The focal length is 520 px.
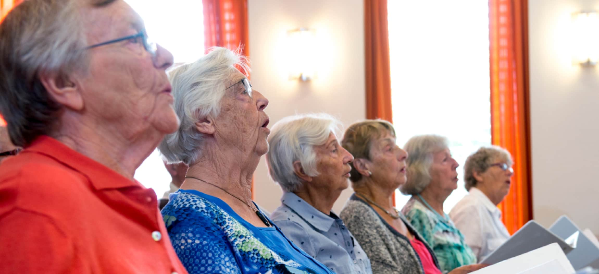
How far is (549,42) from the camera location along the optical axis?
5.17 metres

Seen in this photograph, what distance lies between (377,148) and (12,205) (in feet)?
7.32

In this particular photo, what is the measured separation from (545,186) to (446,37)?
1764 millimetres

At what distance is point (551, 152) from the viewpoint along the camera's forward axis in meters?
5.17

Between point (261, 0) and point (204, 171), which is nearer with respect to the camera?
point (204, 171)

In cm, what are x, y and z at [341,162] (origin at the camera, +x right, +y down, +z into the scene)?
(19, 11, 234)

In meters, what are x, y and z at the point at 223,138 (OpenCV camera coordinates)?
(-0.23, 0.01, 1.61)

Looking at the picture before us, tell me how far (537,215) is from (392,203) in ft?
4.72

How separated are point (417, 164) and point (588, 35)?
2911 mm

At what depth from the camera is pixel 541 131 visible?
16.9 ft

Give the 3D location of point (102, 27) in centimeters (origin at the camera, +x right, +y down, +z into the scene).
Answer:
(-35, -19, 92)

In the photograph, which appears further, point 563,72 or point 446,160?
point 563,72

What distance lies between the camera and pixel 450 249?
3.02m

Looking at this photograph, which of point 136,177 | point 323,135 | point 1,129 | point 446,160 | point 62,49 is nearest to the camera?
point 62,49

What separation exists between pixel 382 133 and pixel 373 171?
222mm

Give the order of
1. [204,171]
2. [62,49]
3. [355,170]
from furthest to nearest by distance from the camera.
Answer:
[355,170], [204,171], [62,49]

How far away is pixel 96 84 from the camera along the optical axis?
911 mm

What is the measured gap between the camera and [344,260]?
6.79ft

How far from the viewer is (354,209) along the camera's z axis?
2.58m

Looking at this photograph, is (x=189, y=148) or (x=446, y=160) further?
(x=446, y=160)

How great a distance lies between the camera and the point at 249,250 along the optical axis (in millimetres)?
1357

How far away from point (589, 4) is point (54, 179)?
561cm

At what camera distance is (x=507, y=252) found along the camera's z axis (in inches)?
96.6
